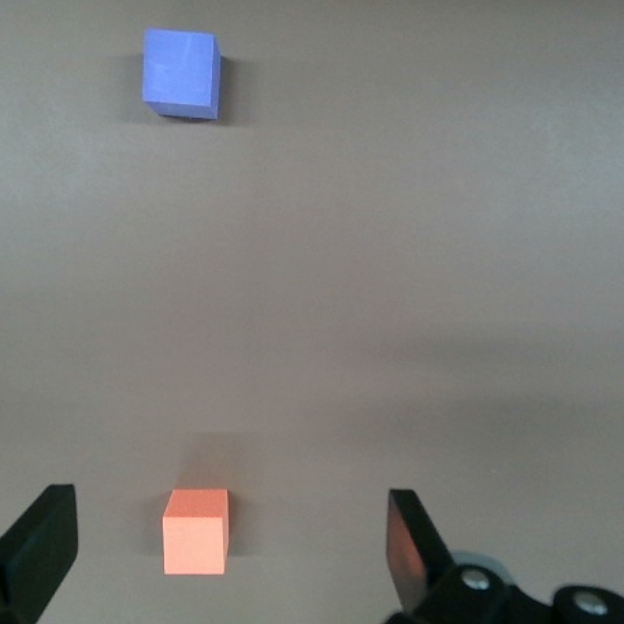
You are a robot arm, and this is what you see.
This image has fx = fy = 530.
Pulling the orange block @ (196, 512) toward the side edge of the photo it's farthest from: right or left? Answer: right
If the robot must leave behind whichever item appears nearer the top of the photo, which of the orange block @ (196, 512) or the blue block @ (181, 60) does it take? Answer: the orange block
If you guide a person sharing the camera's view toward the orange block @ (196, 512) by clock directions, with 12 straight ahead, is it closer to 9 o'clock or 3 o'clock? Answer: 9 o'clock
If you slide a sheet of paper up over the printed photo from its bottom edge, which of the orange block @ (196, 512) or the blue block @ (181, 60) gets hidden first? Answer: the orange block
